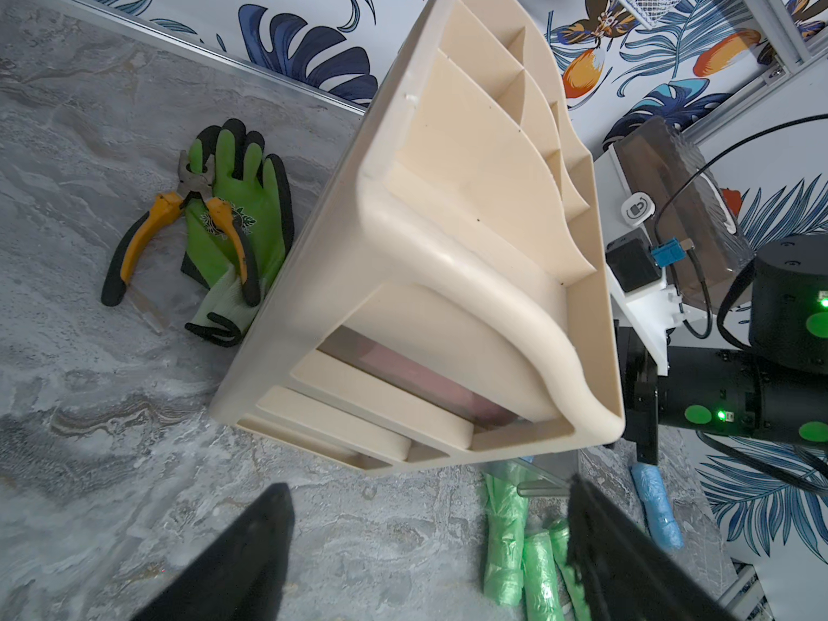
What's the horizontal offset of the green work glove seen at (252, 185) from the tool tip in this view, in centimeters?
I'd say 18.9 cm to the left.
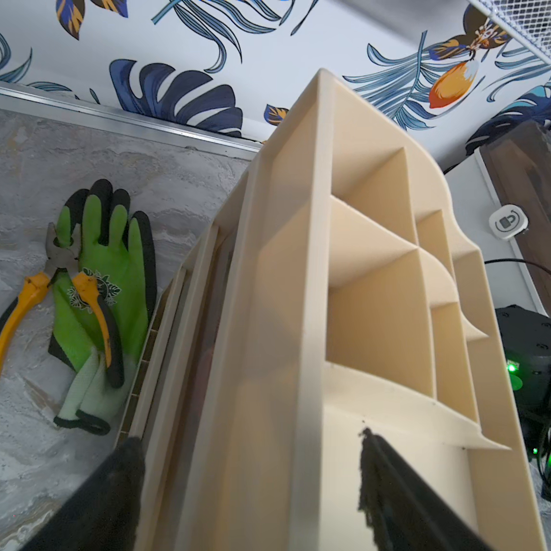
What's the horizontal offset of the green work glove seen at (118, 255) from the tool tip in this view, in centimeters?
I'd say 14.2 cm to the left.
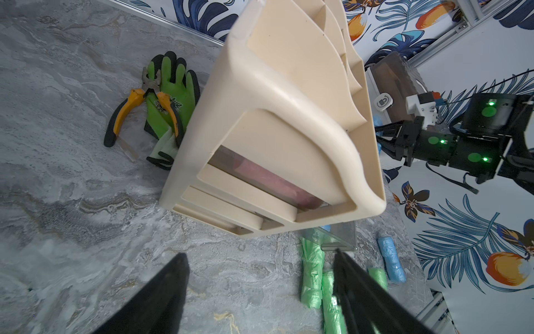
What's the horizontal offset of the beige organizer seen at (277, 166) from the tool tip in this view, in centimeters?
I'd say 1.0 cm to the right.
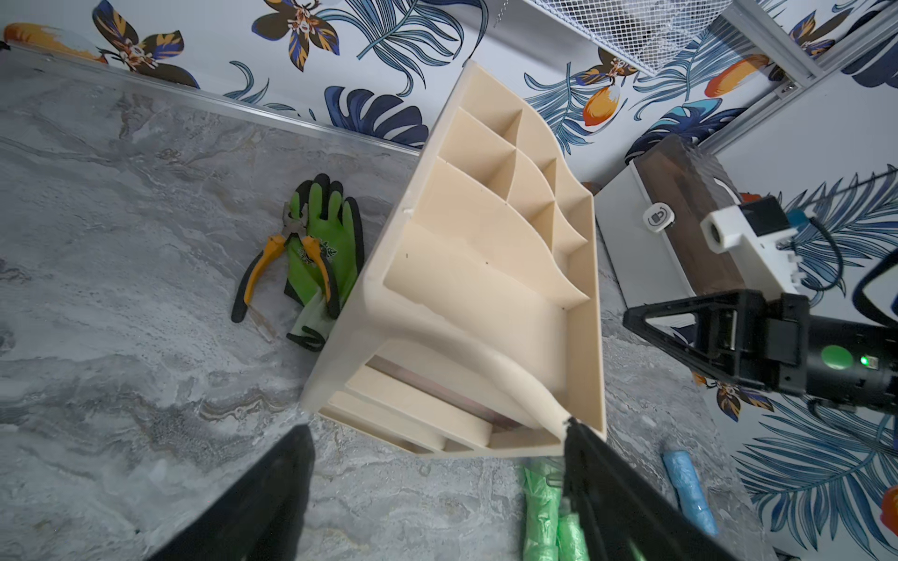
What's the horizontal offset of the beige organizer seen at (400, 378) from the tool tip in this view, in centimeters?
I'd say 3.0 cm to the left.
